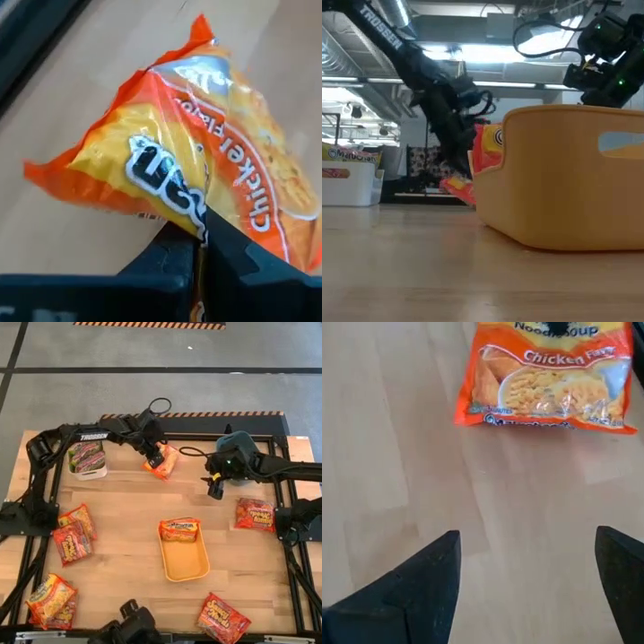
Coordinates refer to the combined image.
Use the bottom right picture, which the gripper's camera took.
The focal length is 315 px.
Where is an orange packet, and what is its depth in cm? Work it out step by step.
Location: (546, 380)
Endpoints: (464, 378), (631, 378)
Span in pixels = 631 - 464 = 167 px
True span ~ 13.2 cm
Depth = focal length * true span / span in pixels = 315 * 13.2 / 167 = 24.9 cm
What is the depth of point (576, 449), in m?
0.265
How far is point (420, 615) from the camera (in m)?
0.069
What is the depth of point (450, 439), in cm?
25.0
